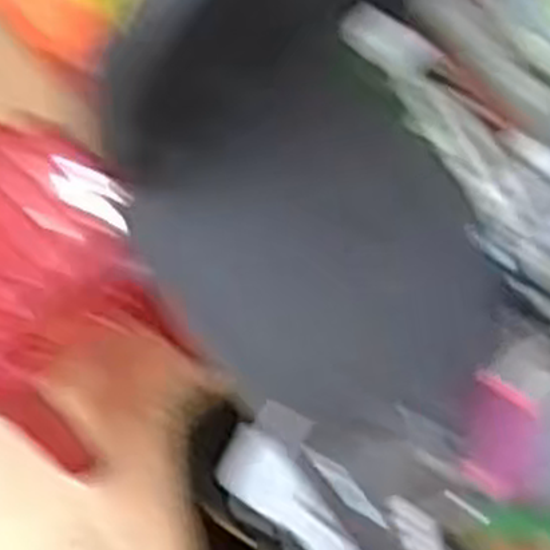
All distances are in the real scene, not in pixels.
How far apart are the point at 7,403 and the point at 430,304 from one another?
70.5 centimetres

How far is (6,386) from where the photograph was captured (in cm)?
123.6

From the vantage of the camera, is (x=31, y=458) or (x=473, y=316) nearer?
(x=473, y=316)

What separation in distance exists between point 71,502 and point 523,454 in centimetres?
88.2

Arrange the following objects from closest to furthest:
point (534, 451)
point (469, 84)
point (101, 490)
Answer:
point (534, 451) < point (469, 84) < point (101, 490)

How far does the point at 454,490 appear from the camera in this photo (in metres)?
0.644

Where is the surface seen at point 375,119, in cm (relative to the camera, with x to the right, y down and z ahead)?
(6.8, -10.4, 71.7)

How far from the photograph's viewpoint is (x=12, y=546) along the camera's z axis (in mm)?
1412

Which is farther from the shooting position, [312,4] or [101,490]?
[101,490]

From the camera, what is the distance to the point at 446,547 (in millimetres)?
624

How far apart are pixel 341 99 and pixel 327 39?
0.134 ft

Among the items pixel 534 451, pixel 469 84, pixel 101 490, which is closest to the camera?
pixel 534 451

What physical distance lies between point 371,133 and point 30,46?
998 millimetres

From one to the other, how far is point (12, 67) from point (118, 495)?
655 millimetres

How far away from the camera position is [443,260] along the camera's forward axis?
707mm

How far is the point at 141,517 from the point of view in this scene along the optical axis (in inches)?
55.14

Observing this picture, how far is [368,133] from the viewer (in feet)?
2.359

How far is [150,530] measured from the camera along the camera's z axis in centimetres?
139.7

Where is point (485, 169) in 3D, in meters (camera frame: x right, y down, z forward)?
(0.132, -0.066, 0.663)

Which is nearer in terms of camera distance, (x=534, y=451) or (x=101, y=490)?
(x=534, y=451)

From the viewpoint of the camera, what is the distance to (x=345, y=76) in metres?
0.718

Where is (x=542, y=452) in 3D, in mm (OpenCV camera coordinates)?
(164, 109, 645)
